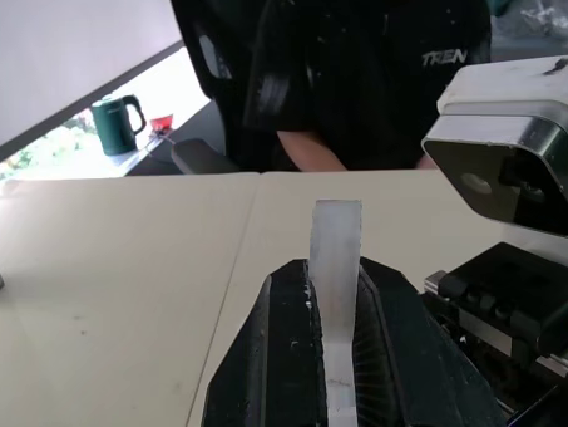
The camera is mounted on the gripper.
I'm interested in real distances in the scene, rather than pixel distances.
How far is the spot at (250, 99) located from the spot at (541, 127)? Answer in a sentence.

A string stretched from the spot at (250, 99) to the spot at (541, 127) would measure 82.2 centimeters.

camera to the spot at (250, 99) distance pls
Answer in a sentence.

Seen from the camera, the spot at (250, 99) lies at a depth of 91.0 centimeters.

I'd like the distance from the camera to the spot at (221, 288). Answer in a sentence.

The spot at (221, 288) lies at roughly 46.5 centimeters from the camera.

